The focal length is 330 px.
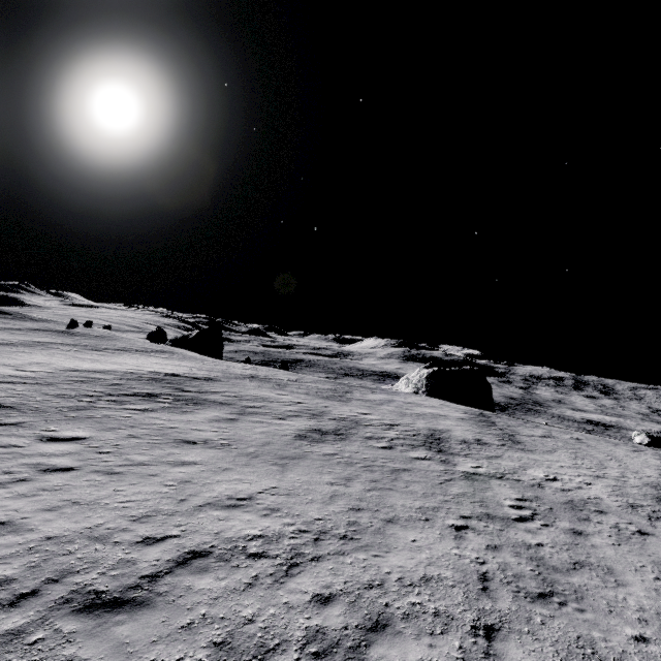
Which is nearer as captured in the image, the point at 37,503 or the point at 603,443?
the point at 37,503

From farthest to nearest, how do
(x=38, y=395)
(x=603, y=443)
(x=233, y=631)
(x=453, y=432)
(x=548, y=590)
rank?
(x=603, y=443) → (x=453, y=432) → (x=38, y=395) → (x=548, y=590) → (x=233, y=631)

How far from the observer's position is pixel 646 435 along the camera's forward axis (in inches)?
1272

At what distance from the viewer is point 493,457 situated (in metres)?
20.0

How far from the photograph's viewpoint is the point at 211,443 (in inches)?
589

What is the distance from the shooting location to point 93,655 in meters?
4.88

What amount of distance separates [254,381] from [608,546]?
1166 inches

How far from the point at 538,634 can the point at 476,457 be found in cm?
1370

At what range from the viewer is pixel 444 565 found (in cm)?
843

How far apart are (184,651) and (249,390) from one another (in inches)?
974

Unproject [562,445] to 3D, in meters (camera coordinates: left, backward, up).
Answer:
(-17.94, -25.58, -8.91)

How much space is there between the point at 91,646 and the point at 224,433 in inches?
468

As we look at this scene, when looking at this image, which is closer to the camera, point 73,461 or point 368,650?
point 368,650

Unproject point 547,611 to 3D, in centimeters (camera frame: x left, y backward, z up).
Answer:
(-480, -730, -622)

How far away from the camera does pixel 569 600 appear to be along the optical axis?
7.80m

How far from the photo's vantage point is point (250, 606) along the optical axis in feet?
20.3

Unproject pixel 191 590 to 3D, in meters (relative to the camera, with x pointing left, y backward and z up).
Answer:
(2.68, -6.38, -5.01)

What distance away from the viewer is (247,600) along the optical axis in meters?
6.34

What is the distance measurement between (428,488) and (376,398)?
22.3 m

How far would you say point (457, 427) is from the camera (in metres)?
27.2

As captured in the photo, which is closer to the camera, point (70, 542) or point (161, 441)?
point (70, 542)

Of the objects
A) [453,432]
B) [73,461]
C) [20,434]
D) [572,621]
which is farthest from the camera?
[453,432]

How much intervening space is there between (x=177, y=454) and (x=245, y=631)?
8708mm
